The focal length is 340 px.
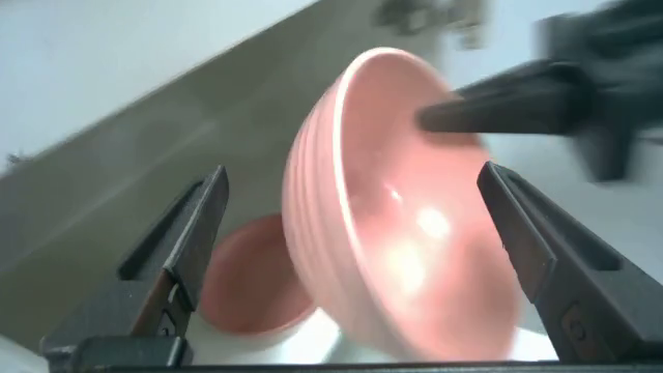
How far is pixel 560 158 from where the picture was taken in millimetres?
340

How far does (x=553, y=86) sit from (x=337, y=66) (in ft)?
0.959

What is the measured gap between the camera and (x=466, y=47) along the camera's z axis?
303 millimetres

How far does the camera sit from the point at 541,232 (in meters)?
0.094

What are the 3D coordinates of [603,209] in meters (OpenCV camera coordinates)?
(0.283, 0.018, 0.349)

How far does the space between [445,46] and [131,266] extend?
0.313 metres

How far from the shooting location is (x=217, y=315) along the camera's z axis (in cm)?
34.9

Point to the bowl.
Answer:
(404, 249)

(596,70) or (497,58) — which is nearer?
(596,70)

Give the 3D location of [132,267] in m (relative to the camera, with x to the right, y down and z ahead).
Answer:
(-0.048, 0.018, 0.081)

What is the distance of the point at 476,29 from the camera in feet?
0.954

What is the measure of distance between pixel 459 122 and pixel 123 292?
15.3 centimetres

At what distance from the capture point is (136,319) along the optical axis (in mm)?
68

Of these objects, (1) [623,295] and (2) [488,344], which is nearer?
(1) [623,295]

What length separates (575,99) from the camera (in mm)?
139

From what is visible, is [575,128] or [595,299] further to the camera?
[575,128]

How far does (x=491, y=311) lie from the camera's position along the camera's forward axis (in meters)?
0.162

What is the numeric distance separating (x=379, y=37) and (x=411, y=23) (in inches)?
1.46
